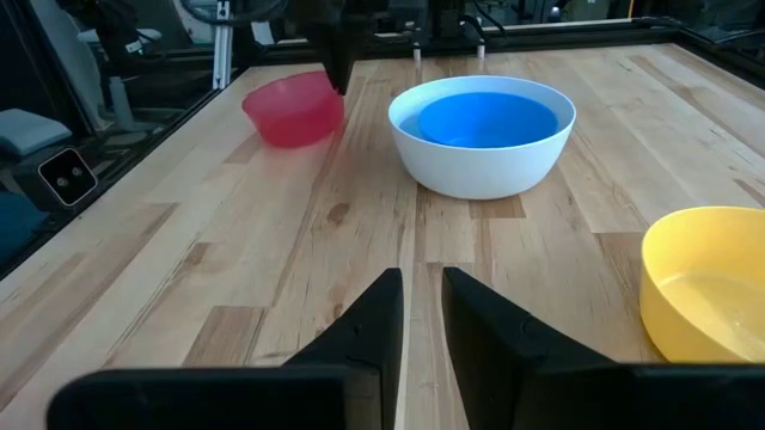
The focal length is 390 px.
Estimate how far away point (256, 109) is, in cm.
44.2
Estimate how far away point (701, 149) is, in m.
0.372
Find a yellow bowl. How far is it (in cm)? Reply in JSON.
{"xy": [702, 284], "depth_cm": 24.2}
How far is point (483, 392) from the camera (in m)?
0.074
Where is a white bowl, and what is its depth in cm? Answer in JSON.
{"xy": [479, 173], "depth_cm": 30.2}
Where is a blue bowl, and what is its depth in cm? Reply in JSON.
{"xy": [471, 120], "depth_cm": 40.2}
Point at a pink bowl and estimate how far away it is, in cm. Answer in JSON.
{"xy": [293, 117], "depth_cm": 41.7}
